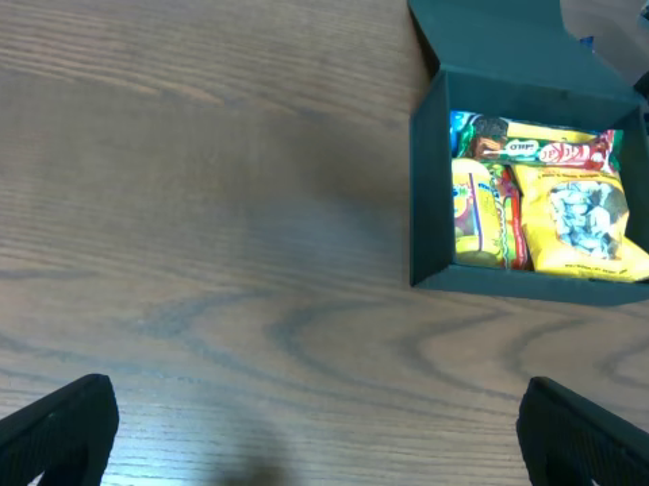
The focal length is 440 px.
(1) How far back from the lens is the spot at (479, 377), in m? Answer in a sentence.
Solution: I'd estimate 0.39 m.
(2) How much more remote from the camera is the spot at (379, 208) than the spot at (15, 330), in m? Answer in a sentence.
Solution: The spot at (379, 208) is 0.09 m farther back.
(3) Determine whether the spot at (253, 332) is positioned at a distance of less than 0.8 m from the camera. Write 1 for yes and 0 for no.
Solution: 1
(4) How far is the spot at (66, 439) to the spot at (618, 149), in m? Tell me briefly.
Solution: Roughly 0.50 m in a straight line.
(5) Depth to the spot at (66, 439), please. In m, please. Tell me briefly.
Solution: 0.08 m from the camera.
